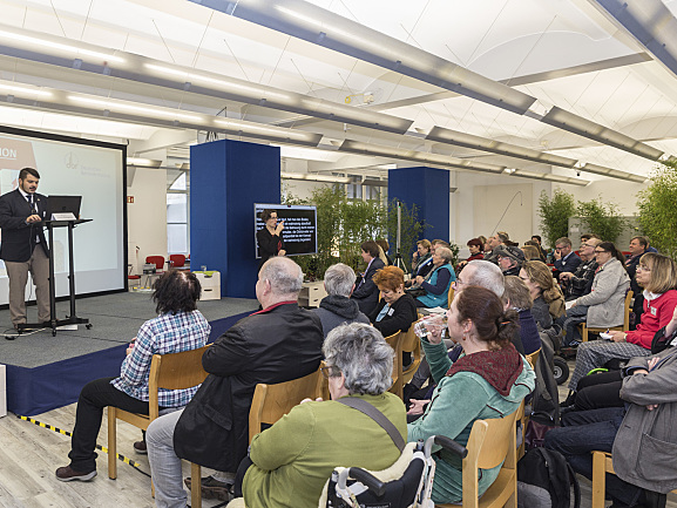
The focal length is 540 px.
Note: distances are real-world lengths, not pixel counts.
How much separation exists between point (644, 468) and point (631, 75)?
950cm

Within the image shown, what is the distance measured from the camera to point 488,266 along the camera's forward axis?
121 inches

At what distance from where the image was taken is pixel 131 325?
248 inches

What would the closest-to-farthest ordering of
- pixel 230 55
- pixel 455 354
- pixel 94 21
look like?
pixel 455 354
pixel 94 21
pixel 230 55

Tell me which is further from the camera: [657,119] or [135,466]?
[657,119]

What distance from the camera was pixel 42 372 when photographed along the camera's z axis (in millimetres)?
4412

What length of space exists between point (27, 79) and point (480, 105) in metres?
8.96

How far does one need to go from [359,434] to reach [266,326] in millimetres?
953

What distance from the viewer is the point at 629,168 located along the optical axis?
67.1 ft

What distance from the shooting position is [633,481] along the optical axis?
241cm

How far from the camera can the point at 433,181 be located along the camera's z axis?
15.3 m

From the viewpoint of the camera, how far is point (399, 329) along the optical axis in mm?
4273

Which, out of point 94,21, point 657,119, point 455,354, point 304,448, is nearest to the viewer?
point 304,448

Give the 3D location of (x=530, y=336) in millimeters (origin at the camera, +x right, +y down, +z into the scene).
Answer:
(1138, 486, 3229)

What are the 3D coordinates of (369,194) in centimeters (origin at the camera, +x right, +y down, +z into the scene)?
(129, -252, 2298)

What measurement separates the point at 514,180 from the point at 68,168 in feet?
59.2

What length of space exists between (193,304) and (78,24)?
5812mm

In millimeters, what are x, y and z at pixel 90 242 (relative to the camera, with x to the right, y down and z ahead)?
(-3978, -188, 8720)

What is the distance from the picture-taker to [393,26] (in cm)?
749

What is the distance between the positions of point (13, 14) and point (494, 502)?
25.2ft

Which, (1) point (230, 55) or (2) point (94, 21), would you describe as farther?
(1) point (230, 55)

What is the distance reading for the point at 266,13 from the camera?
423 centimetres
